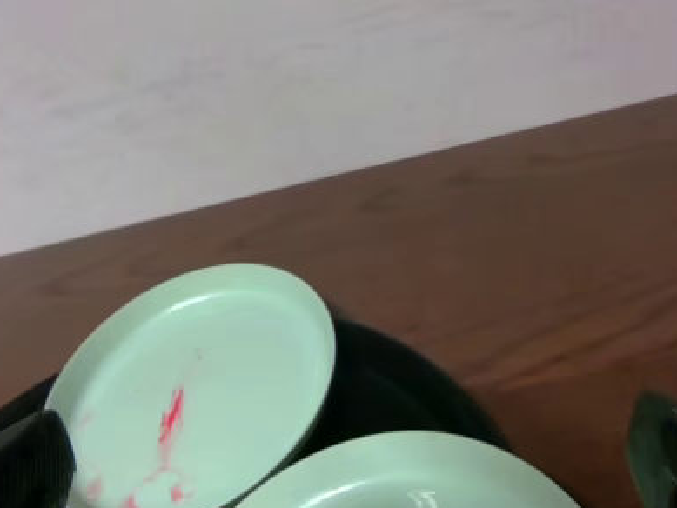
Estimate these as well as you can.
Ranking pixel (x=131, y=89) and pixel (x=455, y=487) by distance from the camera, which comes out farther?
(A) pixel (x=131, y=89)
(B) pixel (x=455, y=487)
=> (A)
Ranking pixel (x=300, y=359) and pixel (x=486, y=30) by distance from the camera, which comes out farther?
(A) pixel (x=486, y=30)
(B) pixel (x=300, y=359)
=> (A)
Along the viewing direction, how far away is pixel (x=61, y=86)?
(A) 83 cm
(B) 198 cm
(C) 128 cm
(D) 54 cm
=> (D)
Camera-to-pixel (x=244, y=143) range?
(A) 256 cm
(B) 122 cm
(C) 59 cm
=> (C)
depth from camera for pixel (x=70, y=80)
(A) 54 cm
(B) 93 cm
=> (A)
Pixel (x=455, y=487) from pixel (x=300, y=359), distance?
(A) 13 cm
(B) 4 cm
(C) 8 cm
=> (A)
